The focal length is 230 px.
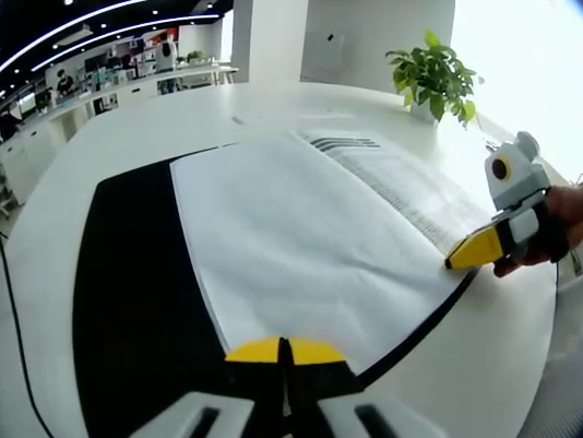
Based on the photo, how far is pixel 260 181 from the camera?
23.8cm

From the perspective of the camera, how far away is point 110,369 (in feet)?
0.274

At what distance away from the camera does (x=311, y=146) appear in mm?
306

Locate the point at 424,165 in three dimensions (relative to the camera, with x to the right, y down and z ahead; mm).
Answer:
(217, -90, 325)

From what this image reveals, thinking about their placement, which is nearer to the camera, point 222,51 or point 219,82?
point 219,82

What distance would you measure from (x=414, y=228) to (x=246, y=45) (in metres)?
2.882

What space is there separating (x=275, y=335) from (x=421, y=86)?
88.2 cm

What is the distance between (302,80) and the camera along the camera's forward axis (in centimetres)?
325.8

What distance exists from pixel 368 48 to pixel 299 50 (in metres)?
0.876

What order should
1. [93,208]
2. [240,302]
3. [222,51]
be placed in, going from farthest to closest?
[222,51]
[93,208]
[240,302]

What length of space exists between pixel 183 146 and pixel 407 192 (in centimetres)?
31.4

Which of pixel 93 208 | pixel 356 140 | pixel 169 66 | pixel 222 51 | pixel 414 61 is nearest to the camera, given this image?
pixel 93 208

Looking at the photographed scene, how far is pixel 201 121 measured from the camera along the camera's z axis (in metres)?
0.408

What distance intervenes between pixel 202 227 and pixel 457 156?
578mm

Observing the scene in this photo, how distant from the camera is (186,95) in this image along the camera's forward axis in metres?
0.663

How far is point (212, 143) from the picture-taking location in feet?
1.055

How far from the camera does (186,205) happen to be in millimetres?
204

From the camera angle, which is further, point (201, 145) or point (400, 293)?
point (201, 145)

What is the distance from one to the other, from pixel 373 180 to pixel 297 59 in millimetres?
3000

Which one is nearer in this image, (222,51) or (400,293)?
(400,293)

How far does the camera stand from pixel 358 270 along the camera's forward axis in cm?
15.9

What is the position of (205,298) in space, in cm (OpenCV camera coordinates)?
(-5.5, 5.1, 13.4)

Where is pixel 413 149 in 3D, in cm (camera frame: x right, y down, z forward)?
(24.6, -14.4, 40.4)
